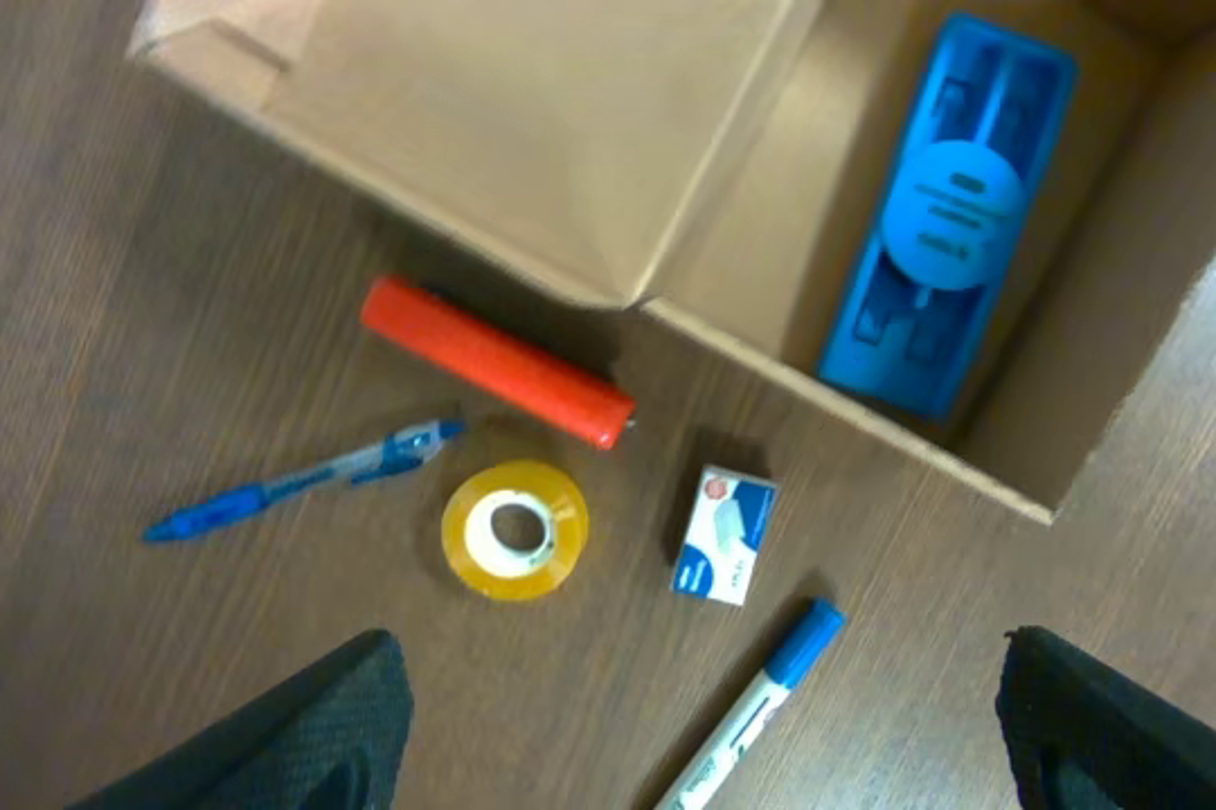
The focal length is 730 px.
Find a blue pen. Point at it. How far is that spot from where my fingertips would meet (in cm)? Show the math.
Where the fingertips would meet: at (707, 665), depth: about 9.5 cm
Blue pen: at (307, 478), depth: about 29.9 cm
Forward = object depth - fingertip depth = 29.9 - 9.5 = 20.4 cm
Right of the fingertips: about -16.6 cm
Down from the fingertips: about -0.4 cm
Distance = sqrt(forward^2 + right^2 + down^2) = sqrt(20.4^2 + (-16.6)^2 + (-0.4)^2) = 26.3 cm
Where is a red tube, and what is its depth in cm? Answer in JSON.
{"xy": [498, 358], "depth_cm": 26.4}
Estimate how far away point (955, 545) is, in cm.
31.0
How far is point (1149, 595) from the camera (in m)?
0.314
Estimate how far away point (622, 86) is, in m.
0.189
